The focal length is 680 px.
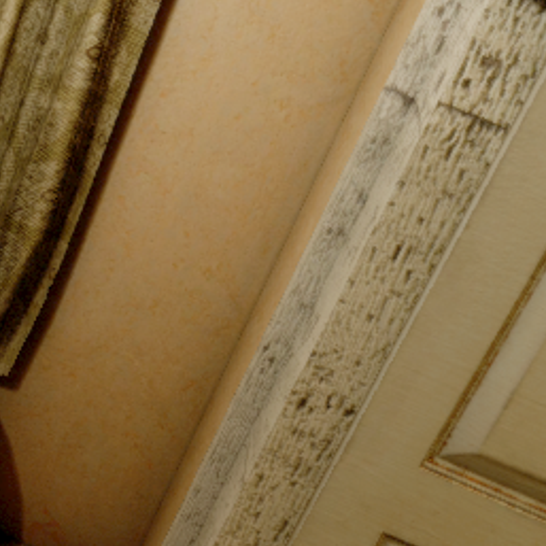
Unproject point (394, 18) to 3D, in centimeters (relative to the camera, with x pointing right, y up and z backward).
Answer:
(32, 71, -188)

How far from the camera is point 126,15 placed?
175 cm

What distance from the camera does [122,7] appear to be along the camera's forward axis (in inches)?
68.1

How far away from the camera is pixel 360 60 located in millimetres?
1953

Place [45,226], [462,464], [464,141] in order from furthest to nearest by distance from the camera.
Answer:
[45,226], [462,464], [464,141]

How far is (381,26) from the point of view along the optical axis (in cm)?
193

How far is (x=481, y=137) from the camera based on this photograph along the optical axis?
1.21 m

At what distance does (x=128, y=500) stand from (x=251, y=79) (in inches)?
58.0

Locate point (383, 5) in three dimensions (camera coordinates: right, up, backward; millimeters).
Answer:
(301, 760, -1906)

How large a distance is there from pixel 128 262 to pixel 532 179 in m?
1.28

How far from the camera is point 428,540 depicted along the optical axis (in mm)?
1419

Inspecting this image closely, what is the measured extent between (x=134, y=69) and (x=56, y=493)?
1484 millimetres

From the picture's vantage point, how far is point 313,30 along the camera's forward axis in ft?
6.29

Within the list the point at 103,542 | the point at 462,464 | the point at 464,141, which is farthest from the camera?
the point at 103,542

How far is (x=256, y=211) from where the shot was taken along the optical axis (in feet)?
6.83

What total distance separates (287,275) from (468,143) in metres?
0.76

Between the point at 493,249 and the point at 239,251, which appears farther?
the point at 239,251

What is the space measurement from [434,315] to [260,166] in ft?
3.01

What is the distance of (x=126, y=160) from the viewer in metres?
2.01

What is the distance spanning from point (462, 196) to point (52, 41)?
1224 mm

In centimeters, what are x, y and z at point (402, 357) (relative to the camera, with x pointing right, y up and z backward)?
(22, -14, -130)

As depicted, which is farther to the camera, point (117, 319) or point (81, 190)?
point (117, 319)

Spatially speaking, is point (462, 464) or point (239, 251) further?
point (239, 251)
